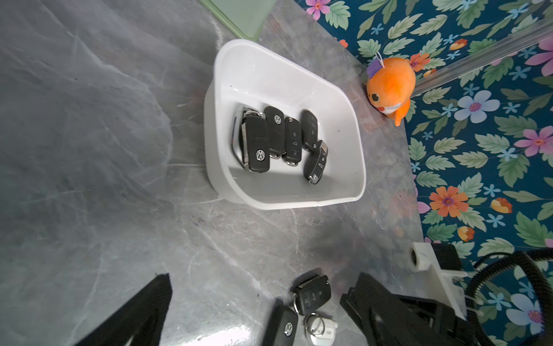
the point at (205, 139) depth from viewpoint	21 cm.
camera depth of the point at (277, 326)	22 cm.
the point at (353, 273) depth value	34 cm.
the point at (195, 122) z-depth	22 cm.
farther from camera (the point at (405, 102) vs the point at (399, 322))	The point at (405, 102).
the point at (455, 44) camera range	52 cm.
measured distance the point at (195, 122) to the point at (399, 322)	22 cm.
